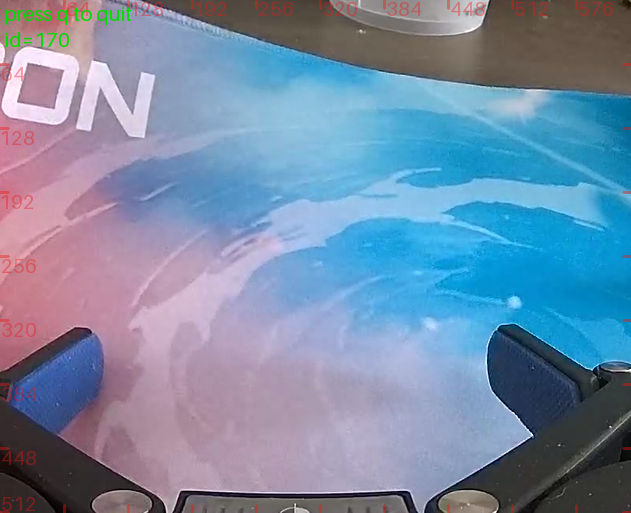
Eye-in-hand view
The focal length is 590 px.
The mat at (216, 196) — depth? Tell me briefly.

215 mm from the camera.

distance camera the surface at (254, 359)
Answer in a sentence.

That's 165 mm.

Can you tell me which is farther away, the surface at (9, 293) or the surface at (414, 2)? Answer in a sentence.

The more distant is the surface at (414, 2).

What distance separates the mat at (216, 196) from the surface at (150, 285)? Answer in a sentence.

The distance is about 48 mm.

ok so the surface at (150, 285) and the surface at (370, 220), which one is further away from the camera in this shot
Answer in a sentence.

The farther one is the surface at (370, 220).

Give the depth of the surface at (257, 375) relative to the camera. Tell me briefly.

Looks like 161 mm.

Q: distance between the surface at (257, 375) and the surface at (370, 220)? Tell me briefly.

Looks like 77 mm.

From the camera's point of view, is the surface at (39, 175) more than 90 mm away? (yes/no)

Yes

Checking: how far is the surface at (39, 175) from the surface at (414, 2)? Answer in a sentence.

It's about 246 mm.

